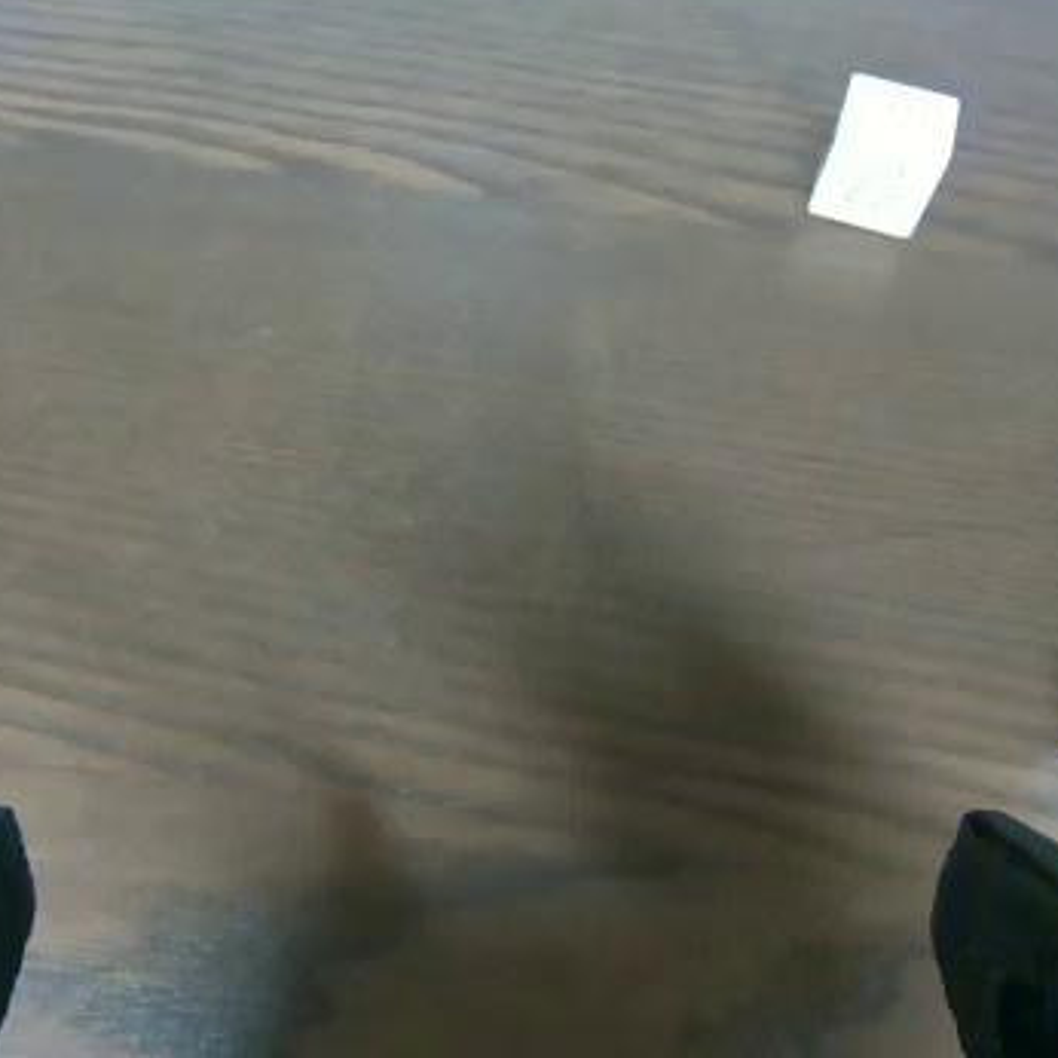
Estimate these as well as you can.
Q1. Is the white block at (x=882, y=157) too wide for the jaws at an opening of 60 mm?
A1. no

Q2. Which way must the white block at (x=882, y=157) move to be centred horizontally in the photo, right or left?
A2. left

